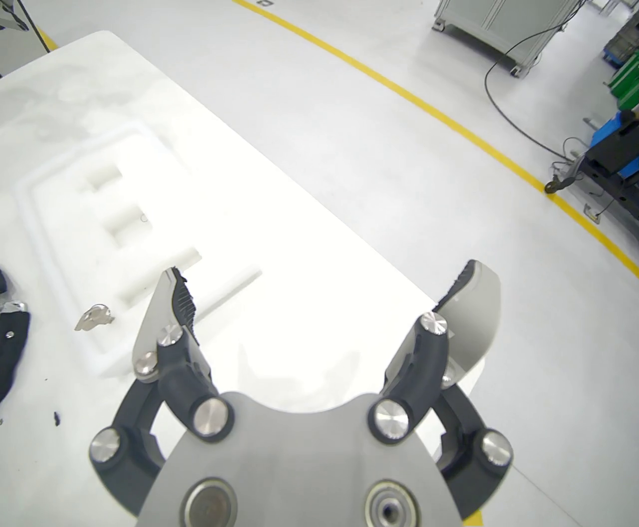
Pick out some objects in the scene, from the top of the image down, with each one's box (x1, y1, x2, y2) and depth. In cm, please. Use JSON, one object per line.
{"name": "grey metal cabinet", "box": [433, 0, 579, 77], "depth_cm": 170.6}
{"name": "white foam tray", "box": [15, 123, 260, 375], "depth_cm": 29.3}
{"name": "silver metal part", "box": [437, 261, 501, 384], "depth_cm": 8.3}
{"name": "silver metal part", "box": [132, 268, 210, 383], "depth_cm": 9.4}
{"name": "silver metal part", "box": [420, 311, 448, 335], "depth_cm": 8.1}
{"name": "silver metal part", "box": [157, 324, 183, 347], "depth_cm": 8.5}
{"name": "silver metal part", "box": [134, 351, 157, 377], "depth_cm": 8.0}
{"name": "silver metal part", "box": [137, 393, 462, 527], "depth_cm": 4.9}
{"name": "silver metal part", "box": [193, 398, 229, 437], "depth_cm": 5.5}
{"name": "silver metal part", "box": [373, 399, 409, 440], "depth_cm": 5.5}
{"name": "silver metal part", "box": [89, 428, 120, 463], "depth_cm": 6.3}
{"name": "silver metal part", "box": [481, 431, 513, 467], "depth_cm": 6.2}
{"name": "silver metal part", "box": [183, 478, 237, 527], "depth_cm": 4.3}

